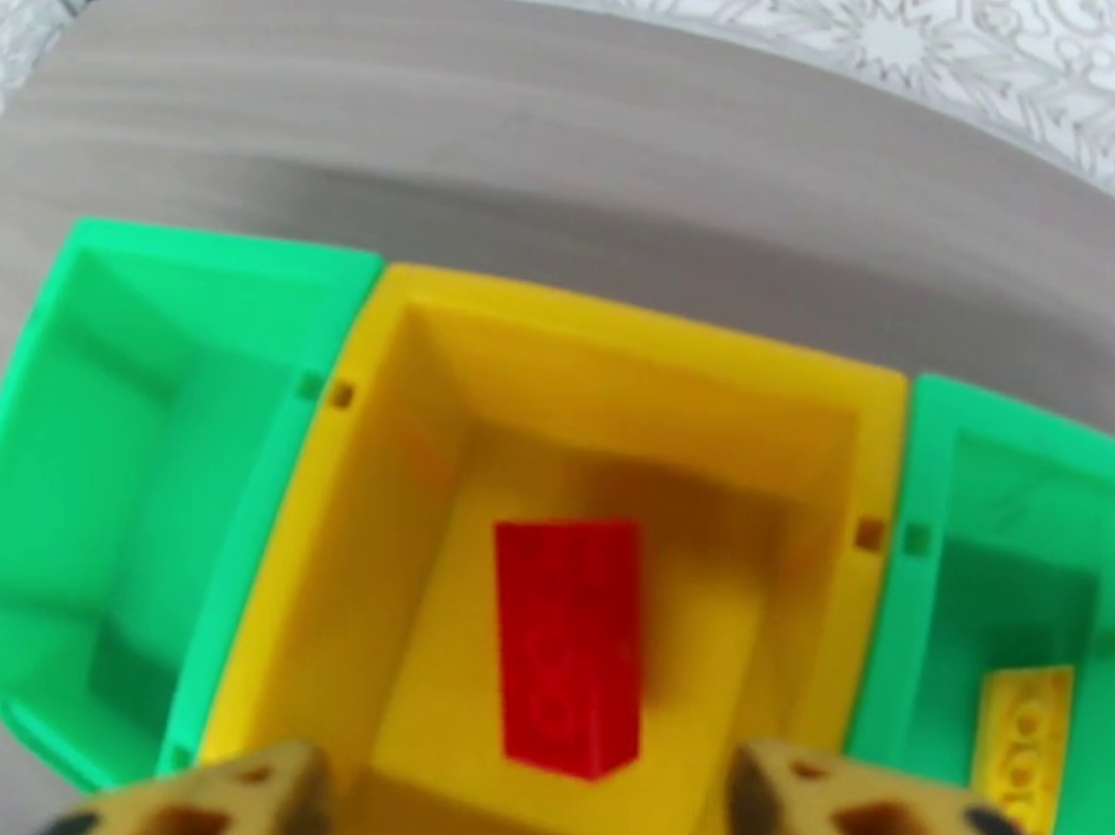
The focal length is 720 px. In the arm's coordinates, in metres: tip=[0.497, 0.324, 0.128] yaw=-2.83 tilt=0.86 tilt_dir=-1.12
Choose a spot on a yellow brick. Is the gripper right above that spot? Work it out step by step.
Yellow brick: pixel (1023, 736)
Spot straight below the gripper: (599, 745)
Error right in the picture ≈ 0.125 m
Error up in the picture ≈ -0.017 m
Picture right, in the arm's axes = (cos(yaw), sin(yaw)) = (cos(-2.83), sin(-2.83)) = (-0.952, -0.307)
Picture up, in the arm's axes = (-sin(yaw), cos(yaw)) = (0.307, -0.952)
Move = error right × picture right + error up × picture up = 0.125 × (-0.952, -0.307) + (-0.017) × (0.307, -0.952) = (-0.124, -0.022) m
Target = tip + move = (0.497, 0.324) + (-0.124, -0.022) = (0.373, 0.302) m
Length of the move = √((-0.124)² + (-0.022)²) = 0.126 m
Lined up (within 0.02 m)? 0.126 ≥ 0.02, so no
